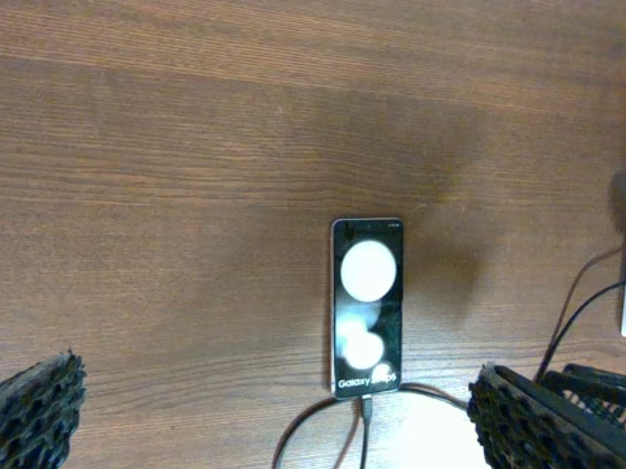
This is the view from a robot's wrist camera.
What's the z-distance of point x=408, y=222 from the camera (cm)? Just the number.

40.9

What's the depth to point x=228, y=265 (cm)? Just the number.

35.3

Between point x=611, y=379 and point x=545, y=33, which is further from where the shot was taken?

point x=545, y=33

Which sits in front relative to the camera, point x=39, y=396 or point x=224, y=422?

point x=39, y=396

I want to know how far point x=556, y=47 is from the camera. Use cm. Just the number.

45.7

